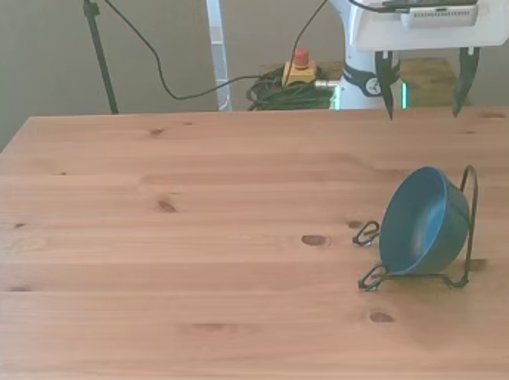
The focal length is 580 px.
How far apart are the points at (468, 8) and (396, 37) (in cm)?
9.2
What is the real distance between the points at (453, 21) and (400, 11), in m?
0.066
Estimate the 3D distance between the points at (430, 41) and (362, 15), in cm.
9.2
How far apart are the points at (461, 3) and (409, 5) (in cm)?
6.2
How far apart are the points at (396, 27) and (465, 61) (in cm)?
10.3
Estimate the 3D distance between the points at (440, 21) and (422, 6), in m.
0.029
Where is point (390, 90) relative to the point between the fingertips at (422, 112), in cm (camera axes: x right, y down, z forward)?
-4.8, -2.7, -2.5
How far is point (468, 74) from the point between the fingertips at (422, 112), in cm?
7.8
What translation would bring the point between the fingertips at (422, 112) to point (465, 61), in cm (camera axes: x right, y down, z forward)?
4.3, -6.2, -4.7
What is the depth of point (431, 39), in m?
0.716
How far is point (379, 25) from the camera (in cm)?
71.1
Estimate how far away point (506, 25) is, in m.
0.704
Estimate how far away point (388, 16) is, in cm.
70.8
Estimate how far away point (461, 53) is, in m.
0.730
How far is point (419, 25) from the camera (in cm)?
70.9
